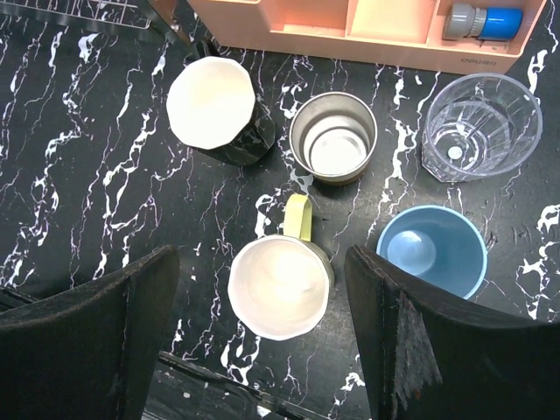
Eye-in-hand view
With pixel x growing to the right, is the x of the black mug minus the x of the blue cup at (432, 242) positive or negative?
negative
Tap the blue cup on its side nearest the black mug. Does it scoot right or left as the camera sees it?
right
